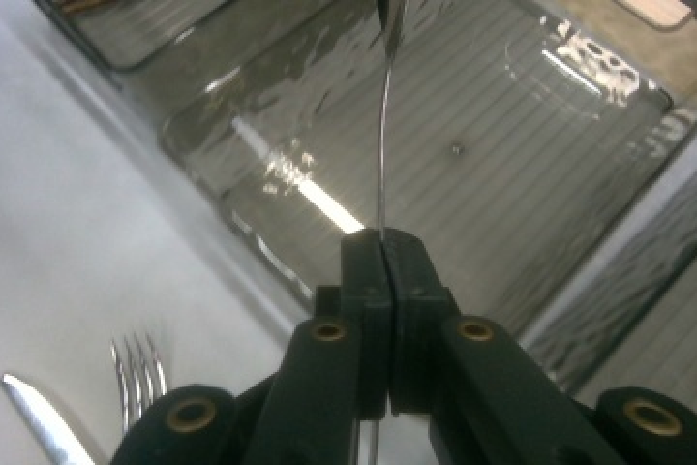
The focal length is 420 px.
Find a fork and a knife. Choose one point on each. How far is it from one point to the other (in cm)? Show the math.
Fork: pixel (140, 371), depth ≈ 21.3 cm
Knife: pixel (57, 438), depth ≈ 20.3 cm
Gap in the image plane ≈ 4.7 cm
Depth gap = 21.3 - 20.3 = 1.0 cm
Distance = sqrt(gap in the image plane^2 + depth gap^2) = sqrt(4.7^2 + 1.0^2) = 4.8 cm
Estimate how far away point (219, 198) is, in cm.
24.1
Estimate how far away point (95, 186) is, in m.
0.24
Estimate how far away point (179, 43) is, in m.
0.18
